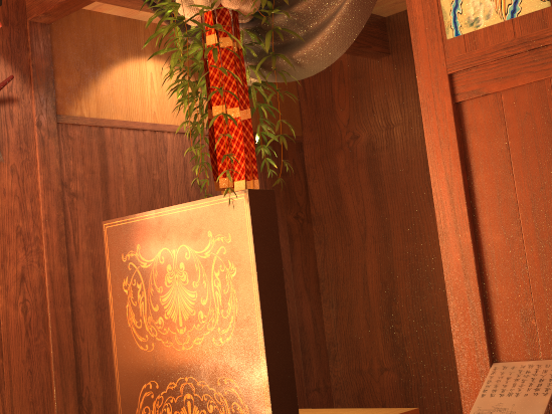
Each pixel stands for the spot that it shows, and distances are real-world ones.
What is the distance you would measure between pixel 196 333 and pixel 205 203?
49 centimetres

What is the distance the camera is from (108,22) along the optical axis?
16.4 feet

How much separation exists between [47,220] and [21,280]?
0.33 meters

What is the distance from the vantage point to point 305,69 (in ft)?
11.3

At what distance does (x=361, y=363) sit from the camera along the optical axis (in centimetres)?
571

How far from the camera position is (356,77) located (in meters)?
5.73

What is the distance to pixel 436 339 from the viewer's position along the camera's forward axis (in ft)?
17.4

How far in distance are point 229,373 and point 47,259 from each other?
159 centimetres

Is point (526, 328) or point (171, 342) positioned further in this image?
point (171, 342)

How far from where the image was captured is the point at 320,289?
5.94m

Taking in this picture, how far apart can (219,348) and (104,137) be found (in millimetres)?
1936

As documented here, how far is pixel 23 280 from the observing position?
4420 mm

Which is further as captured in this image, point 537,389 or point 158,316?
point 158,316

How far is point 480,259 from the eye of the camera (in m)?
2.84

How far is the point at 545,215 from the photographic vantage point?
105 inches

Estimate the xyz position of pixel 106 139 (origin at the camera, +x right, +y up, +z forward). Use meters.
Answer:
(-0.91, 0.37, 4.89)

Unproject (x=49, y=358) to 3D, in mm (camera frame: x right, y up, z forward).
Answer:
(-1084, -725, 4461)

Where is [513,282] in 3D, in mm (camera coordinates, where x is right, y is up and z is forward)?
(745, -239, 2756)

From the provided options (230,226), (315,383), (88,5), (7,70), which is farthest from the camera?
(315,383)

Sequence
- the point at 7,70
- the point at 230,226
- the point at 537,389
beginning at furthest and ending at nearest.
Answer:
the point at 7,70
the point at 230,226
the point at 537,389

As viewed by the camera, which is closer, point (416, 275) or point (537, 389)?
point (537, 389)

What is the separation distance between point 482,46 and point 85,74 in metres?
2.66

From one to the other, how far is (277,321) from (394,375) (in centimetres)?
247
